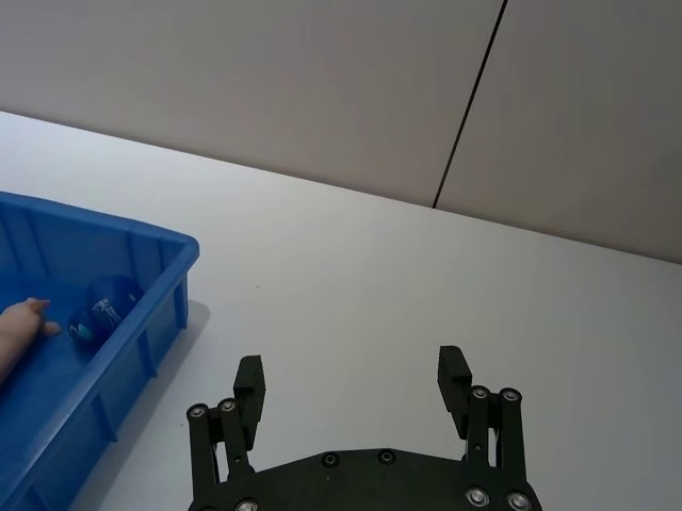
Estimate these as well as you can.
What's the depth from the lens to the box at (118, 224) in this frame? About 29.3 cm.
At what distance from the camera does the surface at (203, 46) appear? About 47.4 cm.
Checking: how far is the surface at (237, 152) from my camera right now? About 54.6 cm.
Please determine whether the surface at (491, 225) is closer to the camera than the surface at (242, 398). No.
